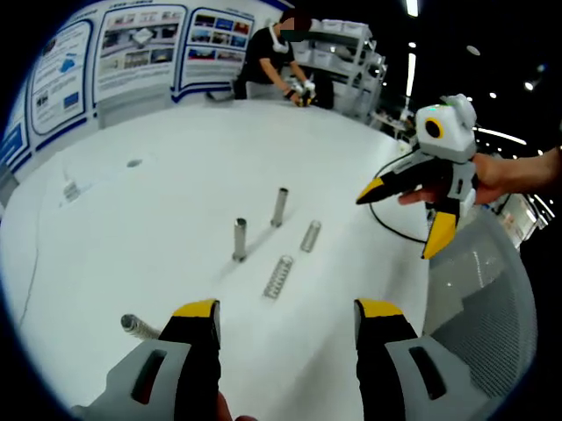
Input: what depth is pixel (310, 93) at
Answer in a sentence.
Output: The depth is 1.234 m.
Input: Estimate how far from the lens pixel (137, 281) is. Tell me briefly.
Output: Somewhere near 0.146 m.
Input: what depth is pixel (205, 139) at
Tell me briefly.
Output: Maybe 0.440 m.
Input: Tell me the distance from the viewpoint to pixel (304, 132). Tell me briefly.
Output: Maybe 0.654 m.
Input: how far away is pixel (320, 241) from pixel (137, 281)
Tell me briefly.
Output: Estimated: 0.236 m.
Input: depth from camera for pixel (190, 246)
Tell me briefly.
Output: Somewhere near 0.200 m.
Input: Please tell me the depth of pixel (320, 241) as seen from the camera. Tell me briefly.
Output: Looks like 0.250 m.
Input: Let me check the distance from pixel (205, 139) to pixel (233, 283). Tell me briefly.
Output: Estimated: 0.410 m.
